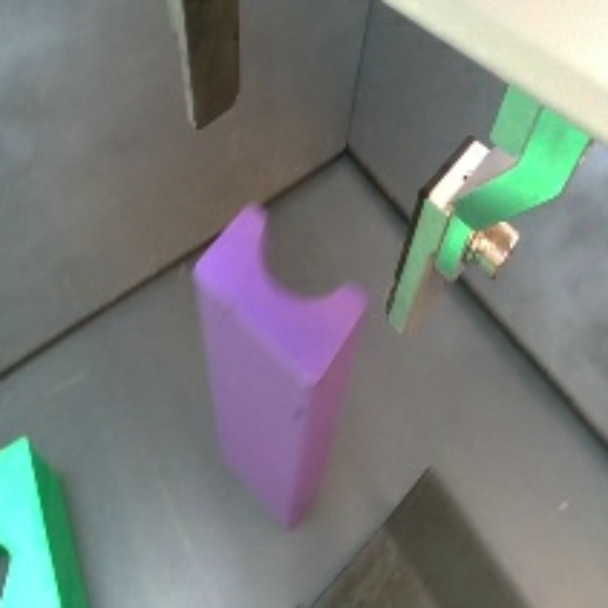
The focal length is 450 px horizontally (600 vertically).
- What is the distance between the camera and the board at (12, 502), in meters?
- Somewhere near 0.224 meters.
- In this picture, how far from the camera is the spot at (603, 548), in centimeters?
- It's 29.2 centimeters away.
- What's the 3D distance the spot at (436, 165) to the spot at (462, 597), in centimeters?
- Best guess: 23.9 centimeters.
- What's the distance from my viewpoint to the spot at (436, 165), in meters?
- Maybe 0.375 meters.
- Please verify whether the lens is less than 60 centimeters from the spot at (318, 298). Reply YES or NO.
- YES
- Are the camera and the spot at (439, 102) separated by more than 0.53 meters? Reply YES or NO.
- NO
